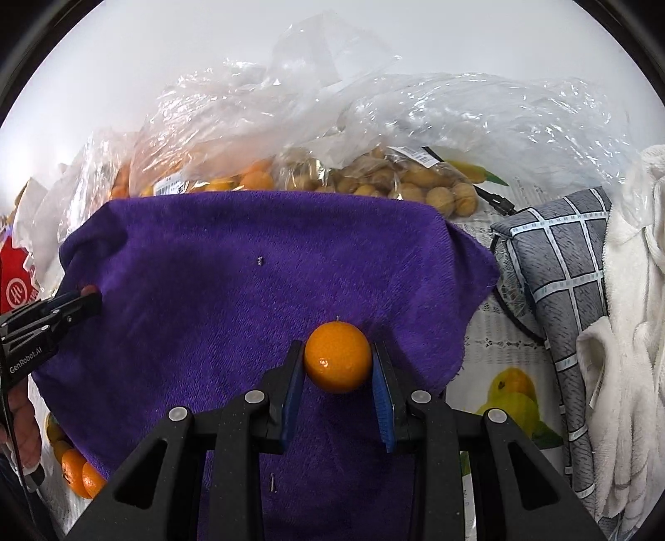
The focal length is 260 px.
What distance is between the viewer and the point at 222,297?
0.515ft

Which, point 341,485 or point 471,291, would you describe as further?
point 471,291

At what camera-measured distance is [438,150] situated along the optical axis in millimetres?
167

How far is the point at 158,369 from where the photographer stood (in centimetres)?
13.1

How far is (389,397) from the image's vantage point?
0.078 metres

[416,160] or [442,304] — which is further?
[416,160]

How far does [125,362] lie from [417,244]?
0.712ft

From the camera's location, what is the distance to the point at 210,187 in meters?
0.187

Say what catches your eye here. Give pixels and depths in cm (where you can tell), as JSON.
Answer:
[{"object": "mandarin", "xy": [338, 358], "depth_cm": 10.2}, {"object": "clear plastic bags", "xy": [374, 117]}]

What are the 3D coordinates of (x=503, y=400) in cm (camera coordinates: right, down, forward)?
(9.6, 6.8, 11.4)

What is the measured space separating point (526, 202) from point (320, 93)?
21.1 centimetres

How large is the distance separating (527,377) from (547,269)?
67 mm

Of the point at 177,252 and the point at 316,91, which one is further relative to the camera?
the point at 177,252

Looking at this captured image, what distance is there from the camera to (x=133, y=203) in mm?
183

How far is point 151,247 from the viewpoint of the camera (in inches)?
7.38

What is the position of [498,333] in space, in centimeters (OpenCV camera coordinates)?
(10.0, 3.1, 13.6)

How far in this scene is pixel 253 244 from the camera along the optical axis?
0.175m

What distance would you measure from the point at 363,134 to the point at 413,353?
123mm
